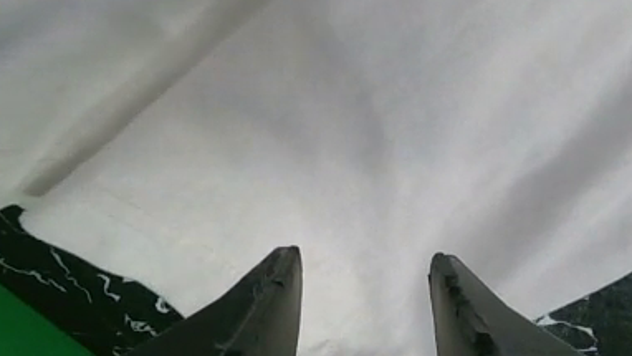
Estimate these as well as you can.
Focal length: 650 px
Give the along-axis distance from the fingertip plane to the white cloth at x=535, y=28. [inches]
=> Around 1.9 inches.
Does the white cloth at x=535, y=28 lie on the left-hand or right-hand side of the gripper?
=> Right.
